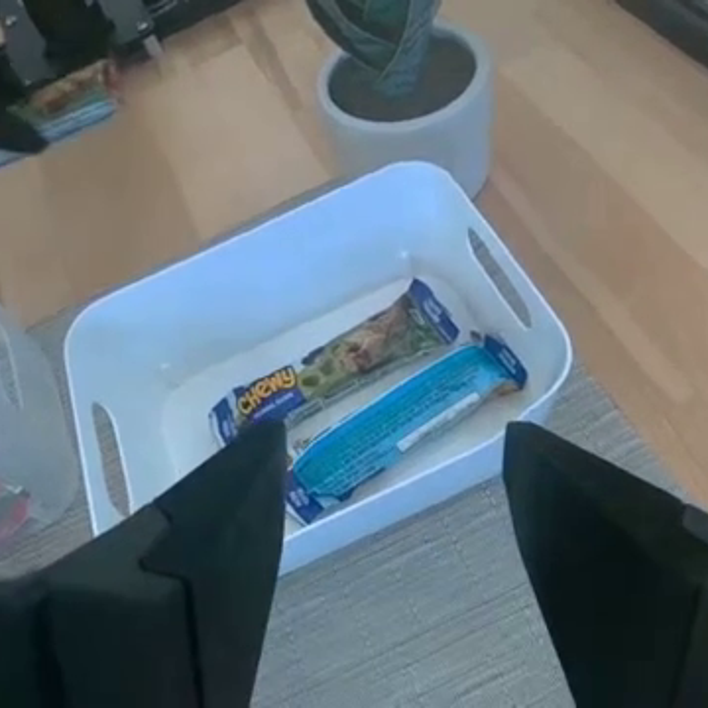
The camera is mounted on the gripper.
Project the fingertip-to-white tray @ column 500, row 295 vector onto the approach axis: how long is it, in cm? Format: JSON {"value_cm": 18.1}
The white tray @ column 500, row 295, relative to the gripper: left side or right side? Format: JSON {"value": "right"}
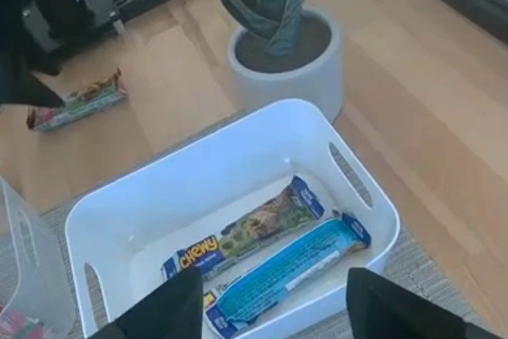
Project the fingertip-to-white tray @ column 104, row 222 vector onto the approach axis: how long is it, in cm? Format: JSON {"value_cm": 20.3}
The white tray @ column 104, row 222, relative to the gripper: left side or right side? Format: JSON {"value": "left"}
